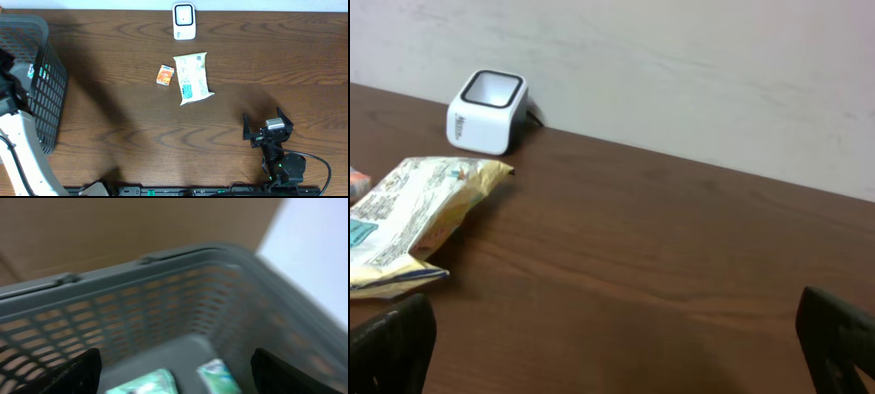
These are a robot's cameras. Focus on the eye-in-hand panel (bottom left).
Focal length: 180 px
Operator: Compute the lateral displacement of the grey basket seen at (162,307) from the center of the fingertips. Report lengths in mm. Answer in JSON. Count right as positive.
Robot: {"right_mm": -23}
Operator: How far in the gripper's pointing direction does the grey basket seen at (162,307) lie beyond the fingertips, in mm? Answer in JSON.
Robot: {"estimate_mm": 212}
